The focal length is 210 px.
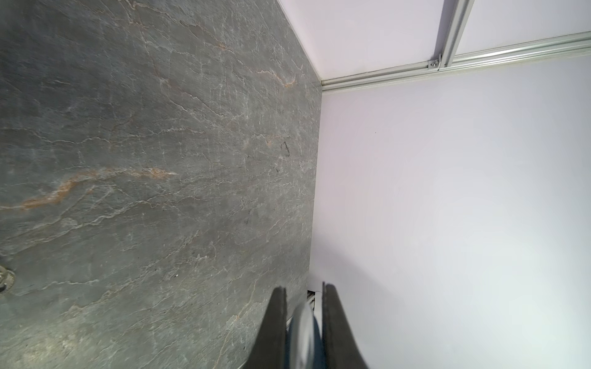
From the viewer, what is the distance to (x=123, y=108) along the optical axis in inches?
8.20

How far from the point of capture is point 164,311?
25.1 centimetres

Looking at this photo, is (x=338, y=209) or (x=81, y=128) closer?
(x=81, y=128)

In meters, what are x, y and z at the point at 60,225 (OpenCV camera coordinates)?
(-0.197, 0.034, 0.171)

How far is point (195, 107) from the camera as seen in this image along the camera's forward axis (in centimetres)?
28.3

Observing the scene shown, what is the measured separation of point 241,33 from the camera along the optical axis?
362 mm

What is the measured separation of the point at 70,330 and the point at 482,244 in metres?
0.808

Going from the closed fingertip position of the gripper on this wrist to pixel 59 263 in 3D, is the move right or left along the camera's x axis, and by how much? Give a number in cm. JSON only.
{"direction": "left", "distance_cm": 19.7}

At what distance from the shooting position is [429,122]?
0.660 meters

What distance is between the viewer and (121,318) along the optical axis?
0.692 feet

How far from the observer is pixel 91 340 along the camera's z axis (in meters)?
0.190

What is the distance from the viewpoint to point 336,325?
7.0 centimetres

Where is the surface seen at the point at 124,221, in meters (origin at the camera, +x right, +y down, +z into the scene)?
(-0.178, 0.038, 0.212)

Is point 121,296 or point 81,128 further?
point 121,296

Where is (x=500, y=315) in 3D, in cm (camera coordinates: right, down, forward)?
(52.6, 32.7, 54.2)

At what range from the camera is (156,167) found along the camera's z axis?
0.239m

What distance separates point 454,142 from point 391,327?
1.842 feet

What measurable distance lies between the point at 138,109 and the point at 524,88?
888 mm

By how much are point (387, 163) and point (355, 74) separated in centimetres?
32.4

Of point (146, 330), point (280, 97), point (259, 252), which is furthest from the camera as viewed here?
point (280, 97)

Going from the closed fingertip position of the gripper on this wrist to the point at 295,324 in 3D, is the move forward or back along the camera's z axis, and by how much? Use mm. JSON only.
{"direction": "back", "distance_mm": 22}

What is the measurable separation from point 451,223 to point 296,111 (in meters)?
0.540

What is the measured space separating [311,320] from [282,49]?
54.4 centimetres

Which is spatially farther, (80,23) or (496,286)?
(496,286)

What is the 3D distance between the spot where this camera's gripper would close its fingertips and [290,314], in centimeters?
54.6

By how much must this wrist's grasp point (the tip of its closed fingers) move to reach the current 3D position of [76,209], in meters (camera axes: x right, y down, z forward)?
(-0.192, -0.029, 0.085)

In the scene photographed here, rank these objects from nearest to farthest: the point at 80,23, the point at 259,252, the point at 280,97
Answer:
1. the point at 80,23
2. the point at 259,252
3. the point at 280,97
